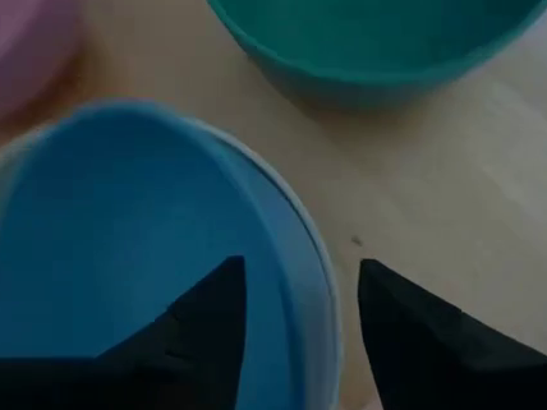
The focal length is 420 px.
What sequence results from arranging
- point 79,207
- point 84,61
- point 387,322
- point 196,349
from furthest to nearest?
point 84,61 → point 79,207 → point 387,322 → point 196,349

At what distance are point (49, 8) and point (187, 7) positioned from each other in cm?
8.8

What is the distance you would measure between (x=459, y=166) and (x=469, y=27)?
66mm

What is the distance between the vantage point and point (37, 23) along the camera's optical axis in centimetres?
17.5

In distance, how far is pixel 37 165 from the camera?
16.2 cm

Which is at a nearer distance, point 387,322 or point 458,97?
point 387,322

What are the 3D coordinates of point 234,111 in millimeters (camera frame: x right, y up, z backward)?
(-22, 52, -230)

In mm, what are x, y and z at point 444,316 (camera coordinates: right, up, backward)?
(29, -19, -72)

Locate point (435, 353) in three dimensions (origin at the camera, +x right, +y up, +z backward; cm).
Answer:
(2.5, -2.3, -6.5)

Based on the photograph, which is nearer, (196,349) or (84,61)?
(196,349)

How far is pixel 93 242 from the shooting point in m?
0.191

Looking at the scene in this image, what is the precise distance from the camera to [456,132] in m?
0.218

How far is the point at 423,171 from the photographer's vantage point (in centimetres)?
21.5

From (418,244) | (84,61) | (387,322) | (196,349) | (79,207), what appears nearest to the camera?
(196,349)

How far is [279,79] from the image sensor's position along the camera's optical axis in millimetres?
181

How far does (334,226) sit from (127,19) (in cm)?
17.5

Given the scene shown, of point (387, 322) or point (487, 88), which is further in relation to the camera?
point (487, 88)

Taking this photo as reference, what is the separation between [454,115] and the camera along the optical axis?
22.0cm

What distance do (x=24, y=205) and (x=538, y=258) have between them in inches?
9.33

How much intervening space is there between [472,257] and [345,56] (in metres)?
0.121

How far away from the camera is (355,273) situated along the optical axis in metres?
0.208

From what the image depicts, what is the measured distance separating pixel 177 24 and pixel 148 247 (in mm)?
136

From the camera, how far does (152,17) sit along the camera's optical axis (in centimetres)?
24.5
